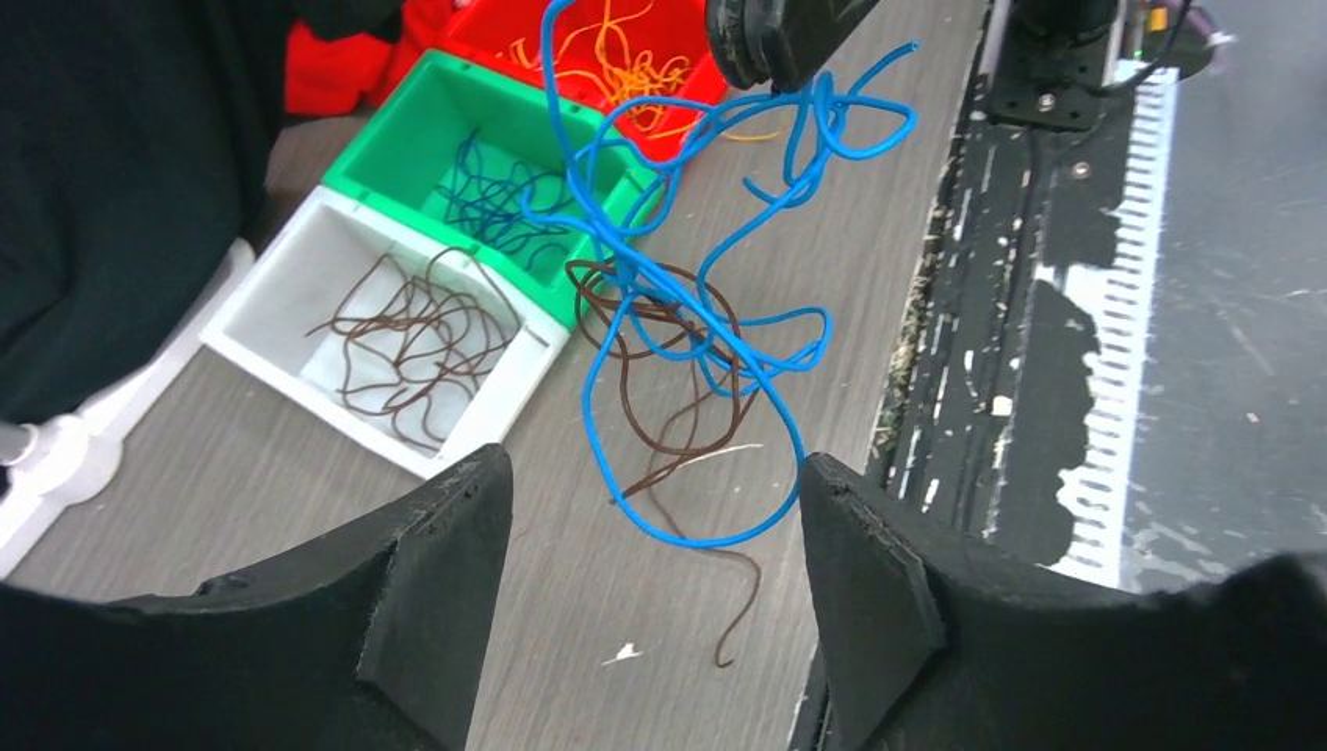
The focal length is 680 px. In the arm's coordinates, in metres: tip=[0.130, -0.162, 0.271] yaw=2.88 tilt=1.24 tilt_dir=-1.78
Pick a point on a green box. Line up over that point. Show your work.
Green box: pixel (457, 102)
Going straight down, the gripper lands at: (718, 570)
Gap right in the image ≈ -0.173 m
Gap up in the image ≈ 0.317 m
Image right, in the arm's axes = (cos(yaw), sin(yaw)) = (cos(2.88), sin(2.88)) = (-0.966, 0.259)
Image up, in the arm's axes = (-sin(yaw), cos(yaw)) = (-0.259, -0.966)
Move = gap right · image right + gap up · image up = -0.173 · (-0.966, 0.259) + 0.317 · (-0.259, -0.966) = (0.085, -0.351) m
Goal = tip + move = (0.130, -0.162) + (0.085, -0.351) = (0.215, -0.513) m
Length of the move = √(0.085² + (-0.351)²) = 0.361 m
Lined up to begin with (within 0.02 m)? 0.361 ≥ 0.02, so no
